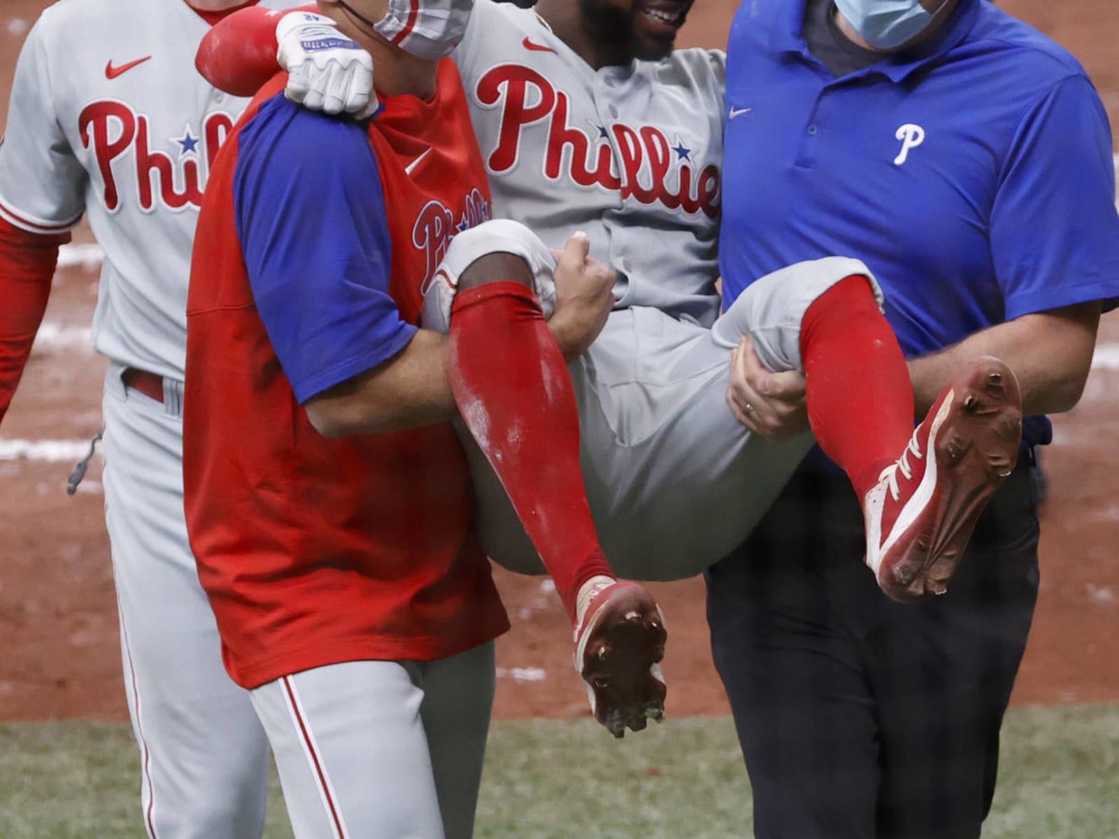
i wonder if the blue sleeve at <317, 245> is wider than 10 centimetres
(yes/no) yes
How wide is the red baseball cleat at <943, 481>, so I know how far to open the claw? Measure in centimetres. 10.7
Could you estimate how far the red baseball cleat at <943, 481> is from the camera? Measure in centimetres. 258.8
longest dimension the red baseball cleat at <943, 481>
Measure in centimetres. 27.9
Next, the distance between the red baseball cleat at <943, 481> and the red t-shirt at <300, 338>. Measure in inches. 30.0
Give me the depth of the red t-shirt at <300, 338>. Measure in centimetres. 278.3
